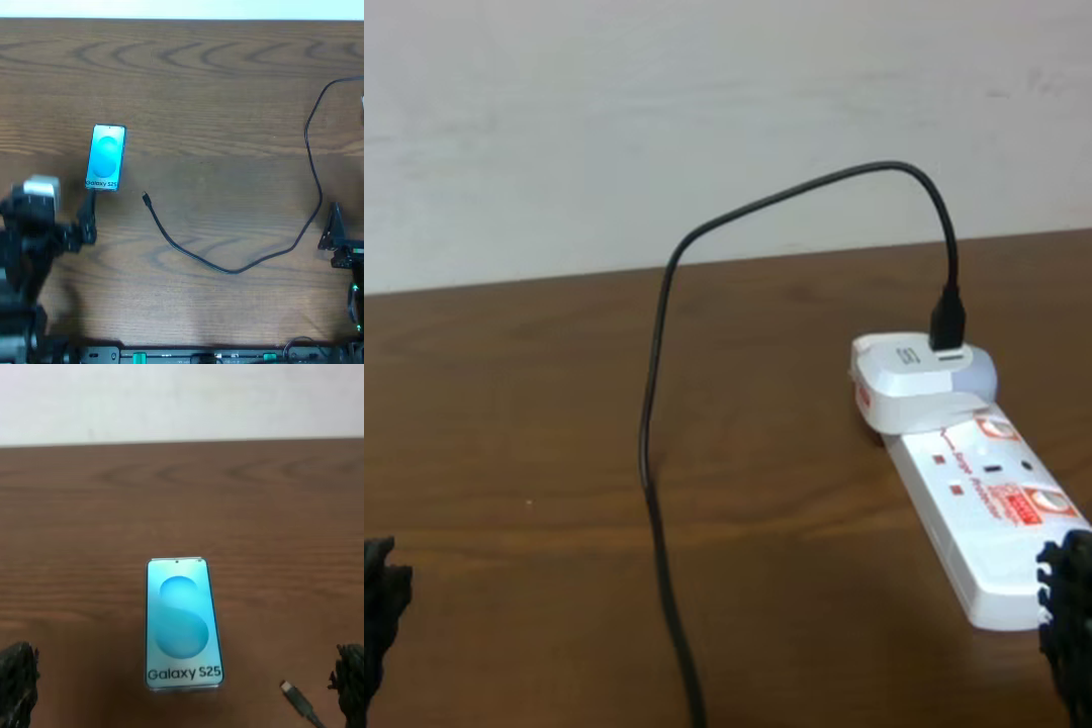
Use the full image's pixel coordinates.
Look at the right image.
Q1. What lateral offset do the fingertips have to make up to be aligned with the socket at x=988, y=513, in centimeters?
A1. right: 12.1 centimeters

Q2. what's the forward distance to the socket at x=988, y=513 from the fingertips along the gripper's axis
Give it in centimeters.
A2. 16.2 centimeters

